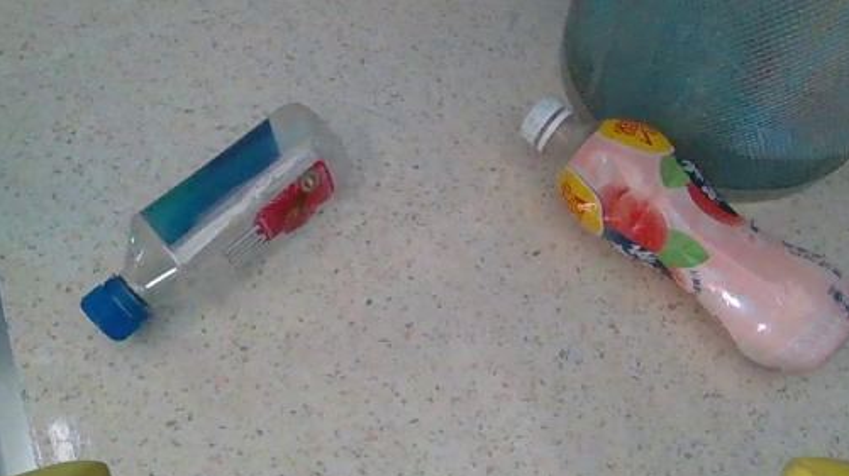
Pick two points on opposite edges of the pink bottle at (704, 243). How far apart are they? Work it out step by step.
True size ≈ 20.5 cm
Edges: (534, 109), (837, 348)
Size in pixels = sqrt((837 - 534)^2 + (348 - 109)^2) = 386 px
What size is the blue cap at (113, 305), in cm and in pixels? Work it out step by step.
True size ≈ 2.8 cm
Edges: (96, 289), (136, 328)
Size in pixels = sqrt((136 - 96)^2 + (328 - 289)^2) = 56 px
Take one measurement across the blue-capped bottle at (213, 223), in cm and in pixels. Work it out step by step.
True size ≈ 15.8 cm
Edges: (89, 315), (333, 135)
Size in pixels = sqrt((333 - 89)^2 + (315 - 135)^2) = 303 px
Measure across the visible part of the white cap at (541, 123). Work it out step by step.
True size ≈ 3.0 cm
Edges: (527, 141), (560, 100)
Size in pixels = sqrt((560 - 527)^2 + (141 - 100)^2) = 53 px
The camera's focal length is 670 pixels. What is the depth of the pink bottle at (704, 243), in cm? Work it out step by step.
Depth = focal length * true size / size in pixels = 670 * 20.5 / 386 = 35.6 cm
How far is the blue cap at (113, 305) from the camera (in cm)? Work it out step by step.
Depth = focal length * true size / size in pixels = 670 * 2.8 / 56 = 33.5 cm
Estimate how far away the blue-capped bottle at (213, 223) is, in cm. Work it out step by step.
Depth = focal length * true size / size in pixels = 670 * 15.8 / 303 = 34.9 cm
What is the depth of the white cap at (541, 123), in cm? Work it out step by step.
Depth = focal length * true size / size in pixels = 670 * 3.0 / 53 = 37.9 cm
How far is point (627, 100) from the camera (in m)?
0.39
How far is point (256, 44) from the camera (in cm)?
46.7
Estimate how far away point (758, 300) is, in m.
0.34
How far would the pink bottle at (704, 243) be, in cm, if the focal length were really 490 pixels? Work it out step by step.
Depth = focal length * true size / size in pixels = 490 * 20.5 / 386 = 26.0 cm
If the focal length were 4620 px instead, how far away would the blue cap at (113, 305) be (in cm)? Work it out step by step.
Depth = focal length * true size / size in pixels = 4620 * 2.8 / 56 = 231.0 cm
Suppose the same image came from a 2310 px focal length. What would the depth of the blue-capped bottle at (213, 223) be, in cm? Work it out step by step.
Depth = focal length * true size / size in pixels = 2310 * 15.8 / 303 = 120.5 cm
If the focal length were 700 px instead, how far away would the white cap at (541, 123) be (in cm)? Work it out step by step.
Depth = focal length * true size / size in pixels = 700 * 3.0 / 53 = 39.6 cm
